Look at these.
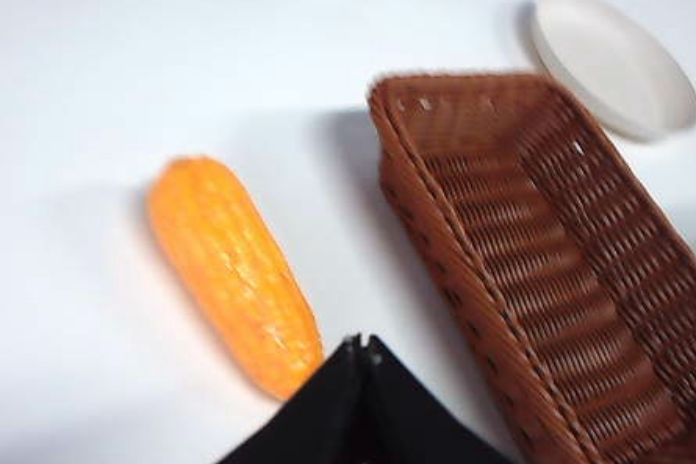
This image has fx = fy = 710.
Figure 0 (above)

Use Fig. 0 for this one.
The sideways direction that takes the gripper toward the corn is left.
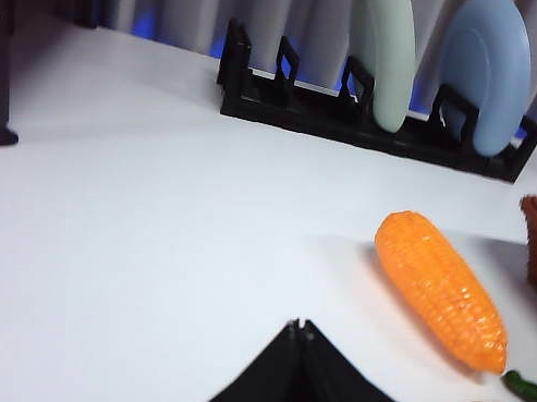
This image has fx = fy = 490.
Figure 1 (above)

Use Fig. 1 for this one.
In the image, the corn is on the right.
